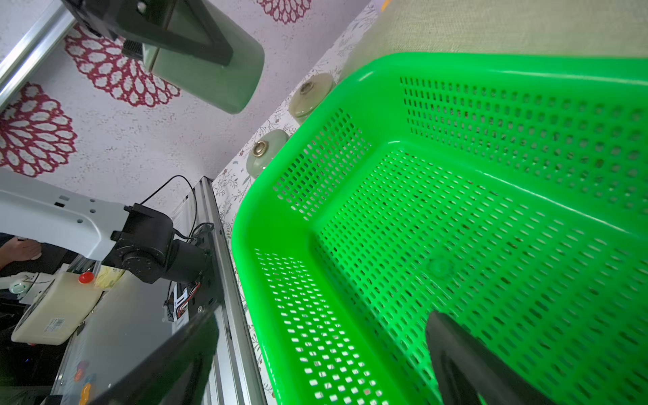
Operator: How far must the jaws travel forward to reach the level of the basket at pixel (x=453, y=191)?
[A] 9.7 centimeters
[B] 6.1 centimeters
[C] 24.5 centimeters
[D] 15.4 centimeters
Robot: D
Operator: State whether the basket appears left or right of the gripper.
[A] right
[B] left
Robot: A
